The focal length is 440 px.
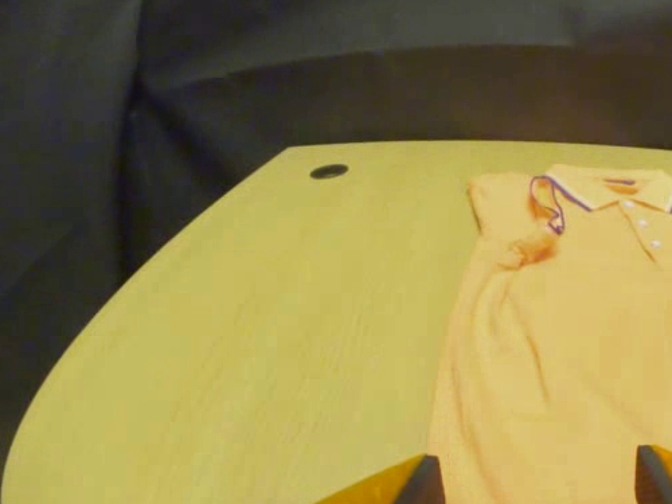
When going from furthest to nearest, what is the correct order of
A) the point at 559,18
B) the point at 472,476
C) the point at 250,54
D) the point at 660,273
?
1. the point at 250,54
2. the point at 559,18
3. the point at 660,273
4. the point at 472,476

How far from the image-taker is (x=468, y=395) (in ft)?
0.789

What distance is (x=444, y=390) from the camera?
254mm

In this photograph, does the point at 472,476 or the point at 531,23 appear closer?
the point at 472,476

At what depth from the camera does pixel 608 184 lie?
434 millimetres

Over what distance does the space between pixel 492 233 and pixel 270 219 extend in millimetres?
288

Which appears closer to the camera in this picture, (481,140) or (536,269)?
(536,269)

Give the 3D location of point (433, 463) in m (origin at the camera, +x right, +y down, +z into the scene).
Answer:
(0.027, 0.083, 0.132)

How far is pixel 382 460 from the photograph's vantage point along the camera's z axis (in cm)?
22.7

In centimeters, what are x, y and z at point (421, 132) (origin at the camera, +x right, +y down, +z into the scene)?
(13.7, -23.9, 72.7)

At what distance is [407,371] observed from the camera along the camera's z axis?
0.283 m

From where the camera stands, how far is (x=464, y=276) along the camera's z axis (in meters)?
0.344

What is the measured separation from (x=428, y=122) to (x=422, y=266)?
1.391 ft

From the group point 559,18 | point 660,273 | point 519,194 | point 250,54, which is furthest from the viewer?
point 250,54

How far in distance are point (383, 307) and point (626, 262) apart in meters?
0.218

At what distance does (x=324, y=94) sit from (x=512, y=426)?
0.714 metres

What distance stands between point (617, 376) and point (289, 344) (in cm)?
24.5

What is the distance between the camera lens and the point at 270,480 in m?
0.234

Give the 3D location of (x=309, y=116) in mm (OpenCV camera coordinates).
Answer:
(-69, -285, 794)

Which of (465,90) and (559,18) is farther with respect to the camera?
(465,90)

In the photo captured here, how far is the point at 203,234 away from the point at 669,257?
1.791ft

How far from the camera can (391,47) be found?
2.172 feet

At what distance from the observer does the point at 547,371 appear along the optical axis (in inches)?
9.37
